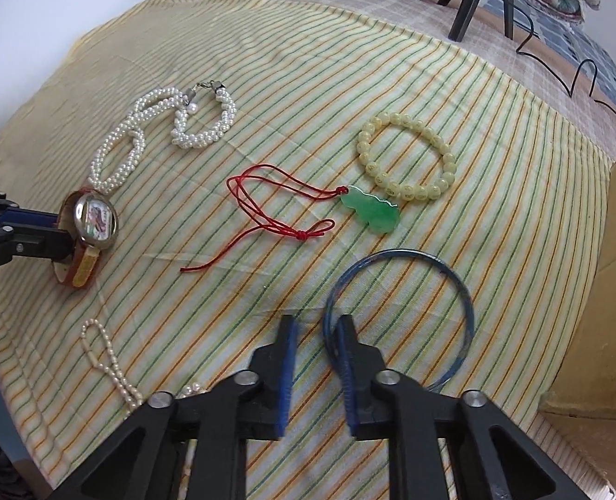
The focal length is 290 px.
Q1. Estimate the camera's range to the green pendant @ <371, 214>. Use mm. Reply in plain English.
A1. The camera is 134 millimetres from the green pendant @ <371, 214>.

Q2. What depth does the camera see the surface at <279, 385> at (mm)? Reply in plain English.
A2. Close to 77 millimetres.

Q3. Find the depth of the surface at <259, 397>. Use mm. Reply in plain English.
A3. It's roughly 74 millimetres from the lens.

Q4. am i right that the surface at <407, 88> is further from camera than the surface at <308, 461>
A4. yes

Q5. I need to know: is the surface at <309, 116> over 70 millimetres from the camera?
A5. yes

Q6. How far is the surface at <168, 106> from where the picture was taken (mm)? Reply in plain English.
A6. It's 165 millimetres away.

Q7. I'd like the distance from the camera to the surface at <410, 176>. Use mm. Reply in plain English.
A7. It's roughly 143 millimetres from the lens.

